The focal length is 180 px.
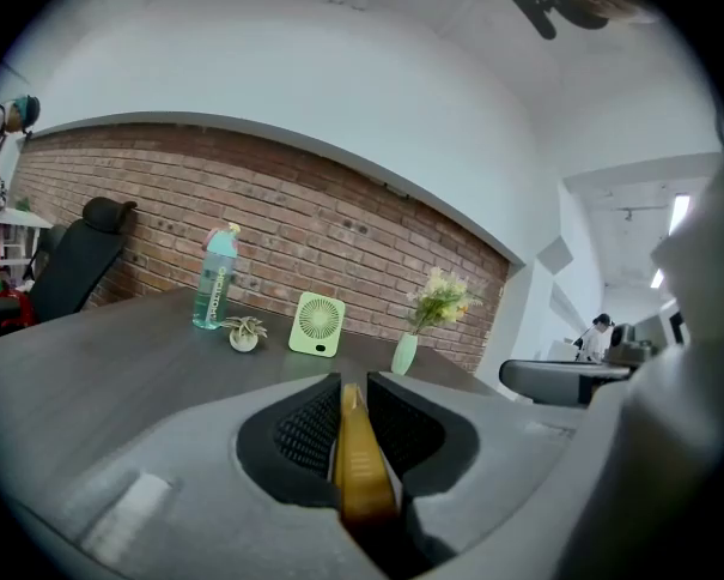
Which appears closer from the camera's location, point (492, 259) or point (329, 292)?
point (329, 292)

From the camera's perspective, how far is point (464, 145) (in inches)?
28.20

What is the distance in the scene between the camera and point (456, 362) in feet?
3.381

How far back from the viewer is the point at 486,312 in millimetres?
1058

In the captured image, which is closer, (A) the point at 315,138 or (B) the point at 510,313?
(A) the point at 315,138

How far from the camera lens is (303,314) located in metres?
0.481

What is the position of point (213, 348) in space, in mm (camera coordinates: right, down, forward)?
(-324, 129, 321)

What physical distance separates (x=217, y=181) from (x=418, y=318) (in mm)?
922

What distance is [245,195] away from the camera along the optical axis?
1.978 ft

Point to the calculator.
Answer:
(362, 467)

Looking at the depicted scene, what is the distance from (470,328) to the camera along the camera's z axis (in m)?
1.031

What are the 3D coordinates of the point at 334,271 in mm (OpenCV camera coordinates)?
(-115, -78, 748)

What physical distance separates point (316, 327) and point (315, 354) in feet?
0.240

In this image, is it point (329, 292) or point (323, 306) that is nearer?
point (323, 306)

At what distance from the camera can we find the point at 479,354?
1.092 meters

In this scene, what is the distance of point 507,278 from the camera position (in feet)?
3.519

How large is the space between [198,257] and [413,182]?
0.930 m

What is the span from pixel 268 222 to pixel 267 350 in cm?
50.2
